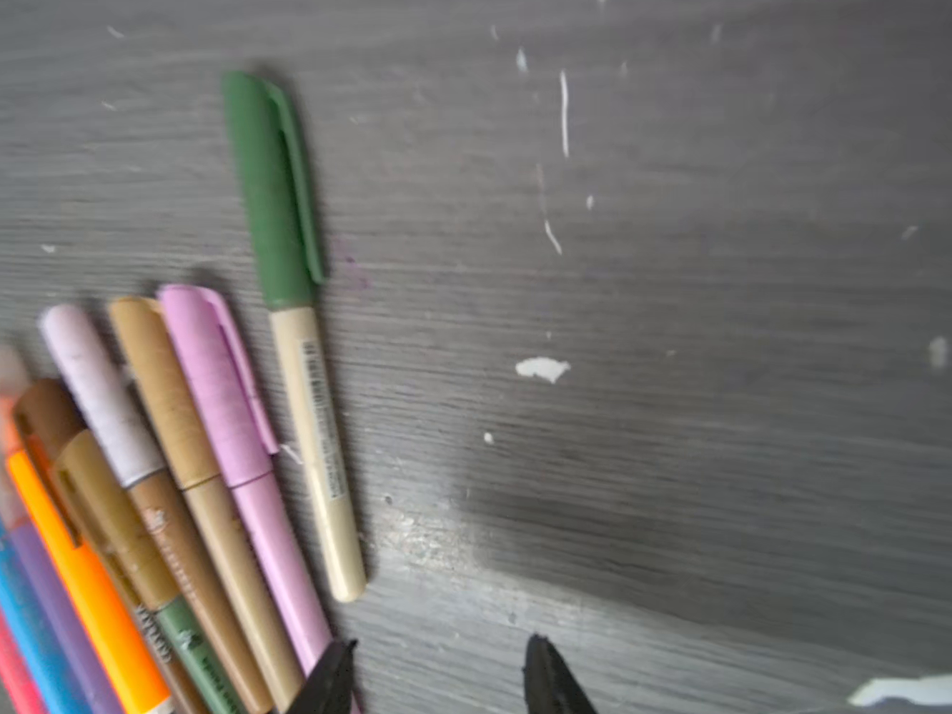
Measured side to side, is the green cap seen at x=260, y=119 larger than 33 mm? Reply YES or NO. NO
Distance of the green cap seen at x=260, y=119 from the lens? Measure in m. 0.127
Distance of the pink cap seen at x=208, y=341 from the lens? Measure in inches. 5.5
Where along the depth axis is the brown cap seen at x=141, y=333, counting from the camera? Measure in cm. 14.5
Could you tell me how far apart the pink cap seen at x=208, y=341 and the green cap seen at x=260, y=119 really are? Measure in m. 0.059
